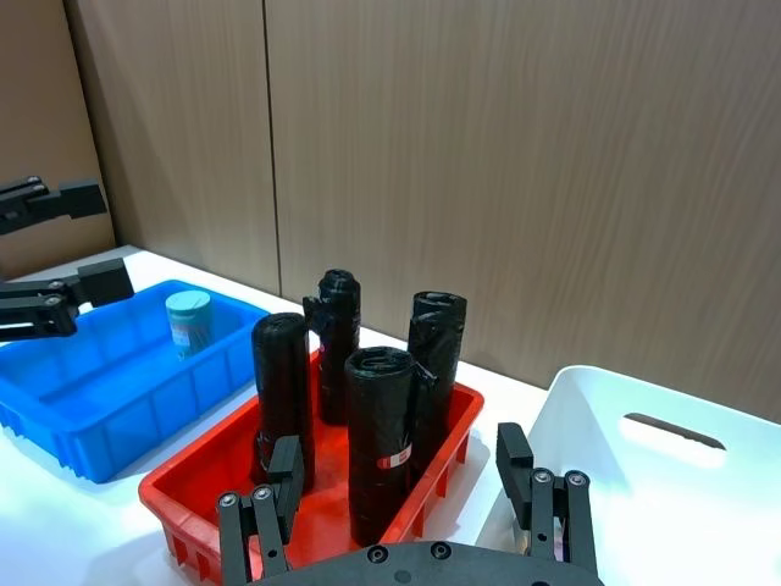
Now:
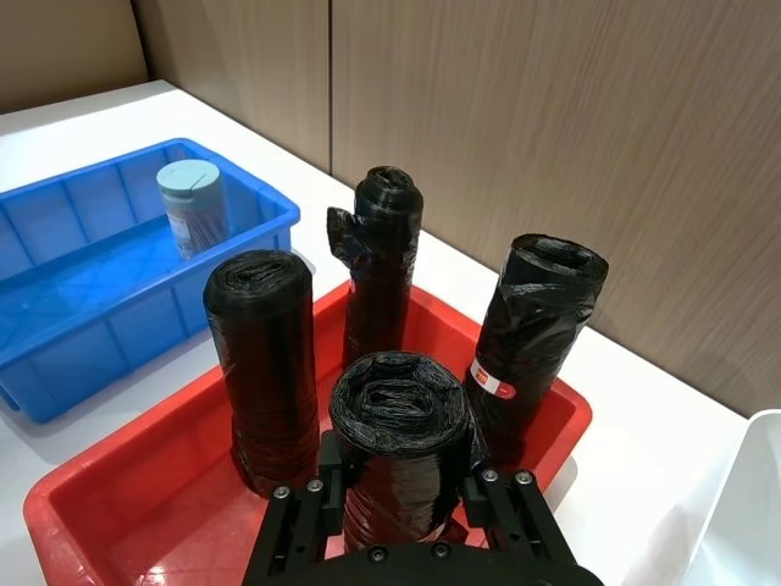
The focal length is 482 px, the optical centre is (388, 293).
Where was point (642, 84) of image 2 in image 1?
[474, 209]
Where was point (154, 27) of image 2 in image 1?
[125, 207]
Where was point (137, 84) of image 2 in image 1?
[109, 250]
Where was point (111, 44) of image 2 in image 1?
[90, 223]
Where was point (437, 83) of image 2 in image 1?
[354, 223]
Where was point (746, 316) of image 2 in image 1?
[571, 336]
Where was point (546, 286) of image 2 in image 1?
[435, 312]
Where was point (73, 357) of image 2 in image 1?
[128, 425]
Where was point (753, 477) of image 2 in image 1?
[580, 414]
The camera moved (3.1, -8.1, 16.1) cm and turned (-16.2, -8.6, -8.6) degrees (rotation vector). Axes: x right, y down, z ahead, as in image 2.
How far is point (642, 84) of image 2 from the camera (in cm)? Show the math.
Match in image 1: (474, 209)
Lens distortion: small
Corrected for the turn = (474, 209) rotated by (16.2, 8.6, 8.6) degrees = (588, 72)
Parallax in x = 588 - 642 = -54 px
Pixels from centre = 588 - 388 = 200 px
Depth = (focal length × move right - pixels from centre × move ahead) / parallax = (482 × 3.1 - 200 × 16.1) / (-54) = (1494.2 - 3220) / (-54) = -1725.8 / (-54) = 32.0 cm
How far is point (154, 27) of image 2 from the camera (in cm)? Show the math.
Match in image 1: (125, 207)
Lens distortion: small
Corrected for the turn = (125, 207) rotated by (16.2, 8.6, 8.6) degrees = (217, 30)
Parallax in x = 217 - 154 = 63 px
Pixels from centre = 217 - 388 = -171 px
Depth = (focal length × move right - pixels from centre × move ahead) / parallax = (482 × 3.1 - (-171) × 16.1) / 63 = (1494.2 - (-2753.1)) / 63 = 4247.3 / 63 = 67.4 cm
